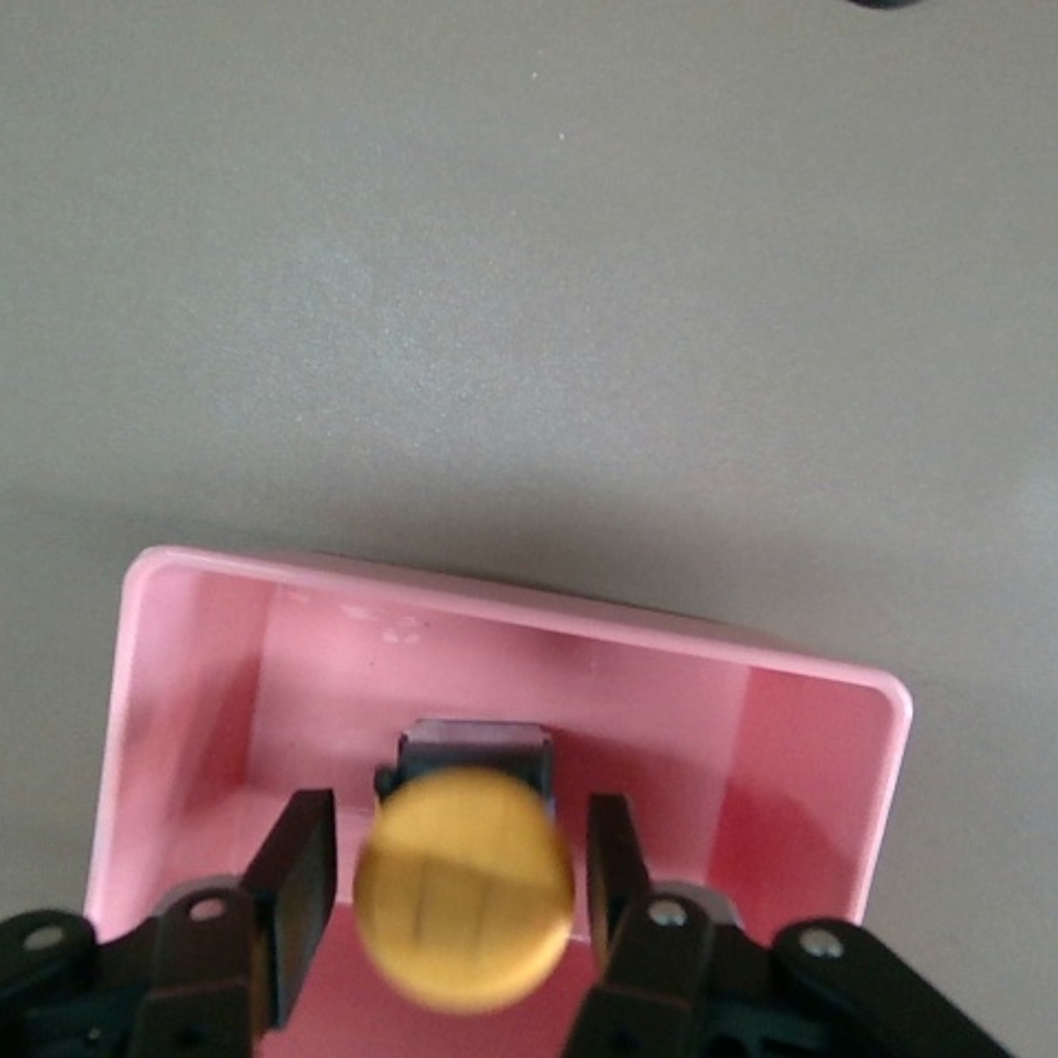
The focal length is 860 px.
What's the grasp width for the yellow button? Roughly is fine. approximately 0.04m
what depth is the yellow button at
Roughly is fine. approximately 0.15m
